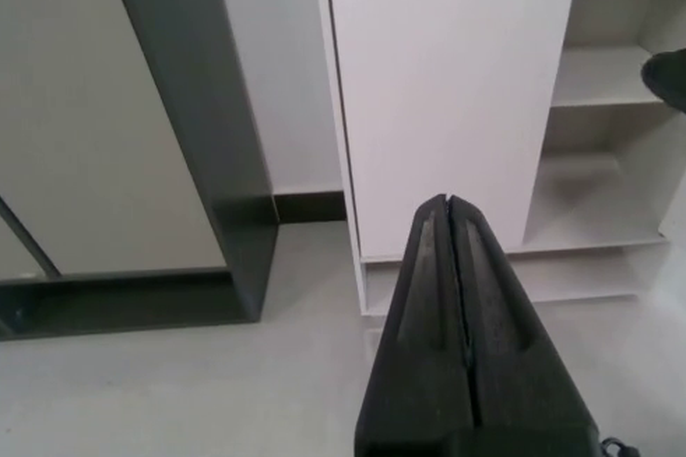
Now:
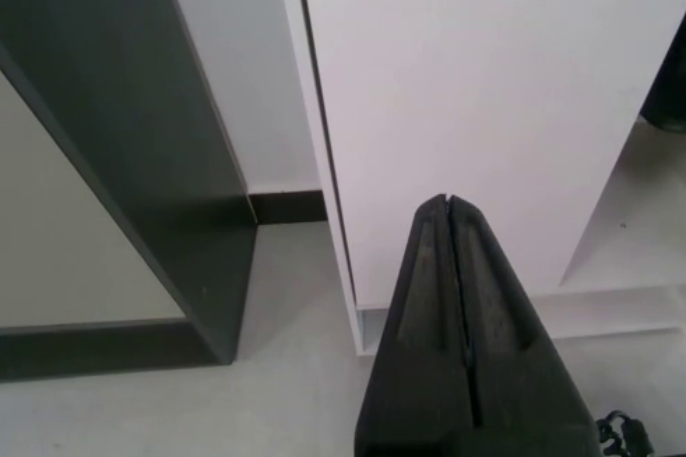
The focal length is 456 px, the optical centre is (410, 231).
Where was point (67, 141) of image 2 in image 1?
[171, 103]
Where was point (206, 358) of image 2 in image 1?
[239, 316]
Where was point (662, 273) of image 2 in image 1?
[608, 236]
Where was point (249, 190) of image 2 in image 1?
[274, 191]
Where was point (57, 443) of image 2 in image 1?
[112, 382]
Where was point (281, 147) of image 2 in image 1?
[302, 155]
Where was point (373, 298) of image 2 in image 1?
[377, 252]
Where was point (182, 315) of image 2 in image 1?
[224, 265]
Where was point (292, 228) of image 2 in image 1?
[308, 228]
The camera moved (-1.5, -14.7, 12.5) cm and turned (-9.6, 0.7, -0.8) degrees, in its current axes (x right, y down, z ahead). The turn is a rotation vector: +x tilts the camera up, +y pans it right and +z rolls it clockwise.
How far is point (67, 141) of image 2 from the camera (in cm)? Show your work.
Same point in image 1: (171, 103)
Lens distortion: small
With the camera's turn undone = (171, 103) rotated by (9.6, -0.7, 0.8) degrees = (150, 11)
Shift in y = 11 - 141 = -130 px
Pixels from centre = 11 - 231 = -220 px
Depth = (focal length · move down - pixels from centre · move ahead) / shift = (456 · (-14.7) - (-220) · 12.5) / (-130) = (-6703.2 - (-2750)) / (-130) = -3953.2 / (-130) = 30.4 cm
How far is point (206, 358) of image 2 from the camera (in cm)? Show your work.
Same point in image 1: (239, 316)
Lens distortion: small
With the camera's turn undone = (239, 316) rotated by (9.6, -0.7, 0.8) degrees = (235, 236)
Shift in y = 236 - 358 = -122 px
Pixels from centre = 236 - 231 = 5 px
Depth = (focal length · move down - pixels from centre · move ahead) / shift = (456 · (-14.7) - 5 · 12.5) / (-122) = (-6703.2 - 62.5) / (-122) = -6765.7 / (-122) = 55.5 cm
